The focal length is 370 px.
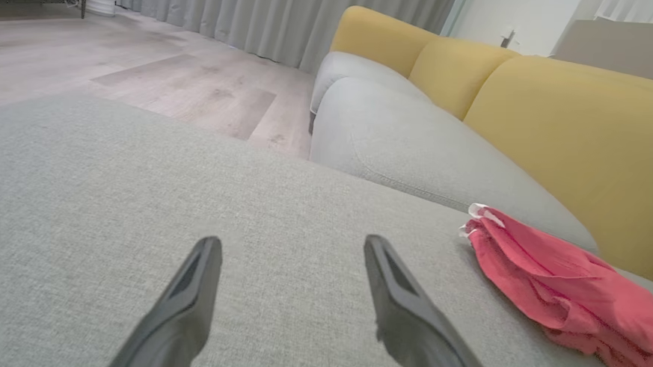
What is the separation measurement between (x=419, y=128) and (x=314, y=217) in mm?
711

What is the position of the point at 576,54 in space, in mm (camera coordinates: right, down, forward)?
(1054, -542, 1673)

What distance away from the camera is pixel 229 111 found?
5.810 feet

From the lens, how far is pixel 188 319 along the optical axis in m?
0.072

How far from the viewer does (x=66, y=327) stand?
0.526 feet

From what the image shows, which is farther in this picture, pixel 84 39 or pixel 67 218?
pixel 84 39

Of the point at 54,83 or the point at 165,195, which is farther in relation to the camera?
the point at 54,83

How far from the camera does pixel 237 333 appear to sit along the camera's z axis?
0.192 m

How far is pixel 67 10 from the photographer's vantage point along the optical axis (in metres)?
2.539

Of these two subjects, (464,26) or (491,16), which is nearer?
(491,16)

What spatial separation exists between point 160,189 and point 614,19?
6.937ft

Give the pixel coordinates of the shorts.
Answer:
(574, 299)

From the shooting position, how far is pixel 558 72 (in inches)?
48.76

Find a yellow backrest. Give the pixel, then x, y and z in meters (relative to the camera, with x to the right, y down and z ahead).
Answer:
(619,158), at (0.655, -0.055, 0.870)

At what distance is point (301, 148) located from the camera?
5.485 ft

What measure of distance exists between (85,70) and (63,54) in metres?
0.230

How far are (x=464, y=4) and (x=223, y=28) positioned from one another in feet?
7.036

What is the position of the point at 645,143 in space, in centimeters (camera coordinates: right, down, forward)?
(67.5, -8.4, 82.7)

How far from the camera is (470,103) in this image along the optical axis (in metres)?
1.743
